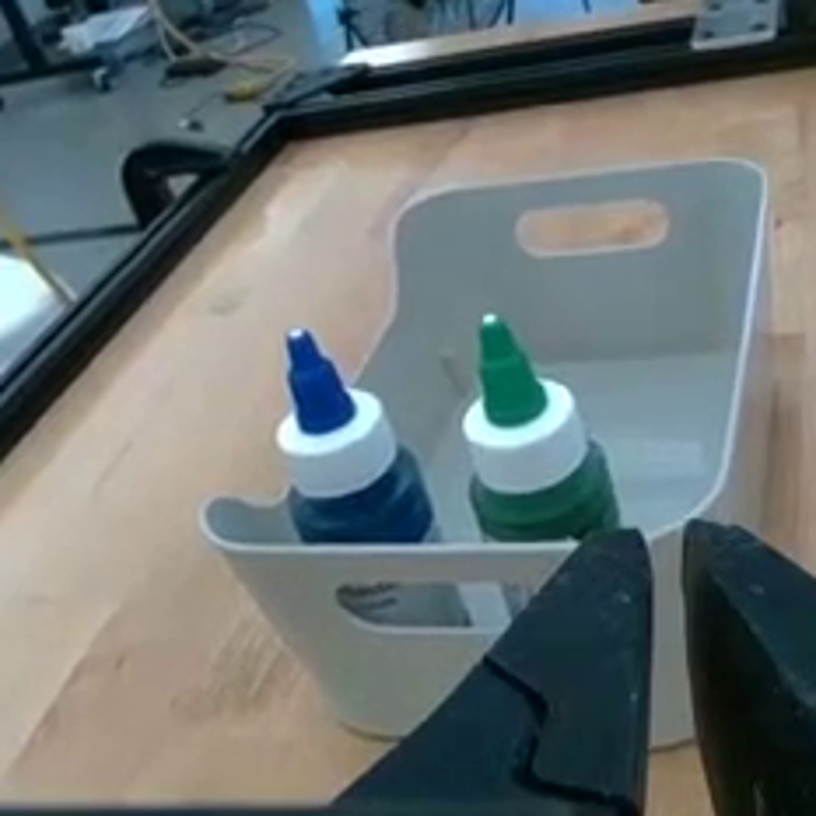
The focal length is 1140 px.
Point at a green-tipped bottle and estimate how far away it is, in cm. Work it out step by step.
Pixel: (544, 495)
Opposite edges: (528, 358), (548, 542)
Span in the image = √((548 − 528)² + (542 − 358)²) = 185 px
Actual span ≈ 4.4 cm
Distance from the camera = focal length × actual span ÷ span in the image = 1140 × 4.4 ÷ 185 = 27.1 cm
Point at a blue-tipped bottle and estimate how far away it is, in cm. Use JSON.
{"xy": [355, 478], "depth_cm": 27.9}
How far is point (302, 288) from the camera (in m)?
0.60
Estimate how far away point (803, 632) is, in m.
0.08
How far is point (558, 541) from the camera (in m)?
0.27
